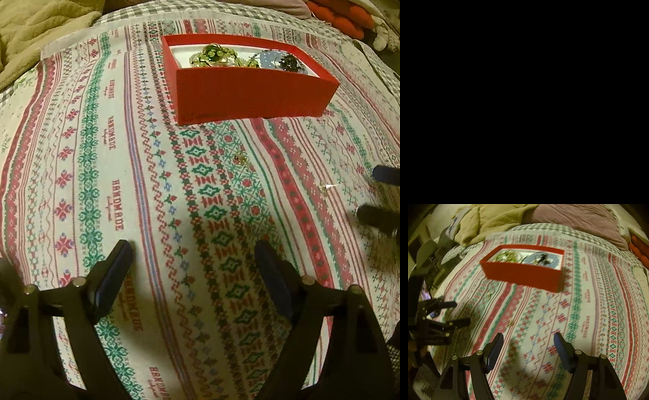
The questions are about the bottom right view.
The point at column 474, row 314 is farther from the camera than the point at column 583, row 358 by 110 millimetres.
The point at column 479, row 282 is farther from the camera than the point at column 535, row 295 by 35 millimetres.
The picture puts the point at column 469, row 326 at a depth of 160 millimetres.
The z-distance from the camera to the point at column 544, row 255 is 164 millimetres.
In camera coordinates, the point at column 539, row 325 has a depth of 153 millimetres.
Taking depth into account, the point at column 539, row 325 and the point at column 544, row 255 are 139 millimetres apart.
